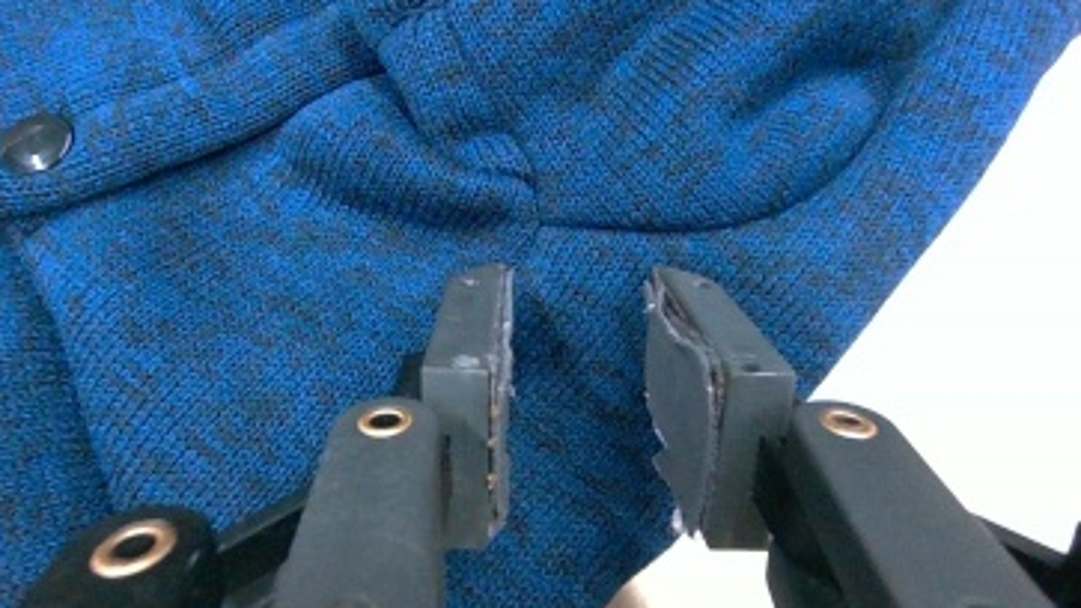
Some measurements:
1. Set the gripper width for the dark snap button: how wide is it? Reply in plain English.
The span of the dark snap button from edge to edge is 1.1 cm.
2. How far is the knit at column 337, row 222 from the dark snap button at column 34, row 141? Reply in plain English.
Going straight from the knit to the dark snap button covers 4.8 cm.
